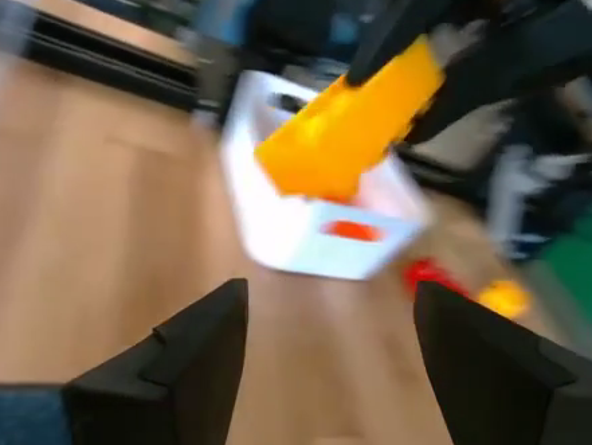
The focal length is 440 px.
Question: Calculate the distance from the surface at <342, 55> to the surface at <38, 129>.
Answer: ~313 mm

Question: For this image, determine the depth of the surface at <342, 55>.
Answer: ~484 mm

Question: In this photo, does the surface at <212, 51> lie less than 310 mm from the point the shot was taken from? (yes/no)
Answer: no

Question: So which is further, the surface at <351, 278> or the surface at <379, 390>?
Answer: the surface at <351, 278>

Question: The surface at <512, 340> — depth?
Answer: ~73 mm

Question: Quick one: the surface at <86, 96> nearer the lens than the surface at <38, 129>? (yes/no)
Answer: no

